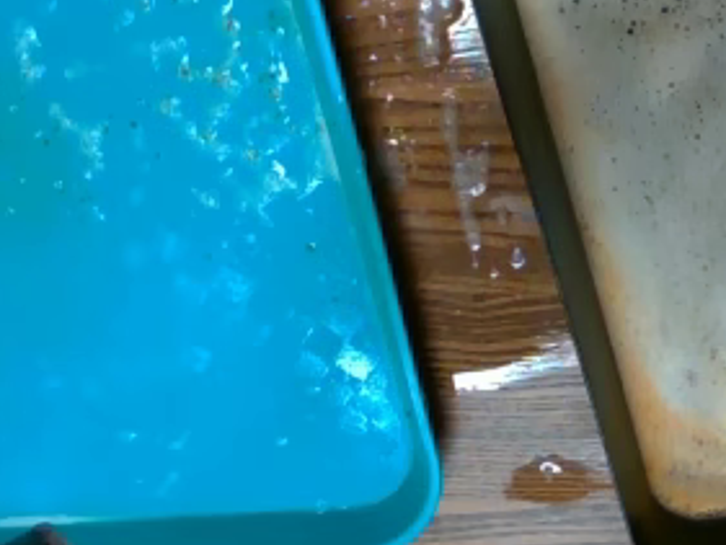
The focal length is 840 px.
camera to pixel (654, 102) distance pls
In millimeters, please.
228 millimeters or so.
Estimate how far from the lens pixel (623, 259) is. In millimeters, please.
It's 250 millimeters away.
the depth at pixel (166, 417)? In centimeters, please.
Pixel (166, 417) sits about 33.9 centimeters away.
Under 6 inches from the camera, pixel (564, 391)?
No
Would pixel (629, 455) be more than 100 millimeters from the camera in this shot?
Yes
